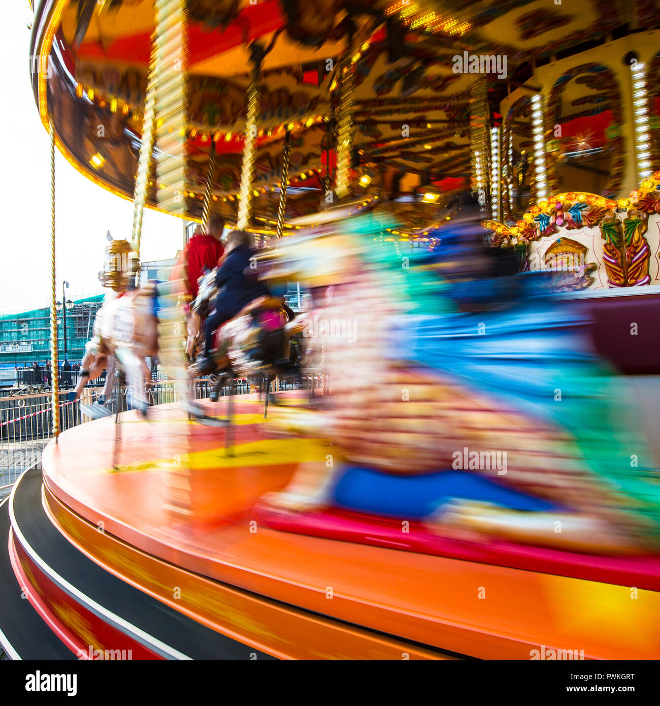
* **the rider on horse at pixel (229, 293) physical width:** 0.33 m
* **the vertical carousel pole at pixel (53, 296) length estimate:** 2.57 m
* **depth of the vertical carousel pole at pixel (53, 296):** 4.54 m
